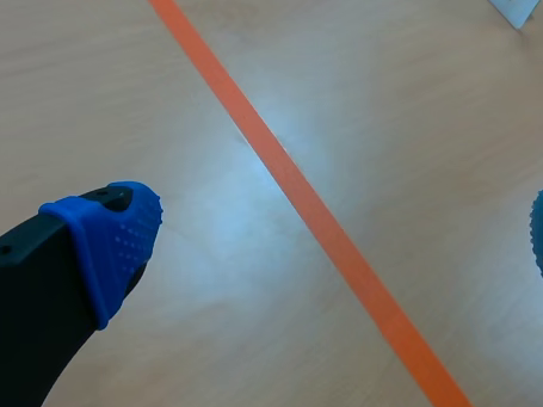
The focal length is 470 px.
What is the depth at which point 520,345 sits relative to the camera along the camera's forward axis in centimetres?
28.5

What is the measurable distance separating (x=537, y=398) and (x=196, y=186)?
0.25 metres

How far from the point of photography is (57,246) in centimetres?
8.6

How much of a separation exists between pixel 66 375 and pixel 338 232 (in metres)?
0.17

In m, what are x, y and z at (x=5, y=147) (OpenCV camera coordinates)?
(-0.172, -0.037, 0.316)

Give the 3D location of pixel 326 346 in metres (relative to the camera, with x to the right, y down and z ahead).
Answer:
(0.032, 0.083, 0.274)

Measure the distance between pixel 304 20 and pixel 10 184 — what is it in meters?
0.26

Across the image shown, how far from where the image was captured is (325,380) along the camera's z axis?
0.870ft

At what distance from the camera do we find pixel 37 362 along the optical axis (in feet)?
0.27

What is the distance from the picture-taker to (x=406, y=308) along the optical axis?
28.9 cm

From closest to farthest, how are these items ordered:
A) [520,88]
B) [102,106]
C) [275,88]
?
[102,106], [275,88], [520,88]

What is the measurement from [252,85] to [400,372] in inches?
9.07

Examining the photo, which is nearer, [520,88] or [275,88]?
[275,88]

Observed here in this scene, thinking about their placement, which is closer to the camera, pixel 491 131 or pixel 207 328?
pixel 207 328

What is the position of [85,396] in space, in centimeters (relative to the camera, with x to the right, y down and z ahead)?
(-9.4, 9.8, 25.0)

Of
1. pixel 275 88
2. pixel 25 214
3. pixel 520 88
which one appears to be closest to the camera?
pixel 25 214

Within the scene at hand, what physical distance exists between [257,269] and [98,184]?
0.12 m

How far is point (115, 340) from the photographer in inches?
10.44

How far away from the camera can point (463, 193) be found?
0.34m

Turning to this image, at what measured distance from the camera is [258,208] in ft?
1.03

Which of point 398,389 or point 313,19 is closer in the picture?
point 398,389

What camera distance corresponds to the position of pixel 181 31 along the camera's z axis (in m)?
0.38

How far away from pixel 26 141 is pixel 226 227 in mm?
145
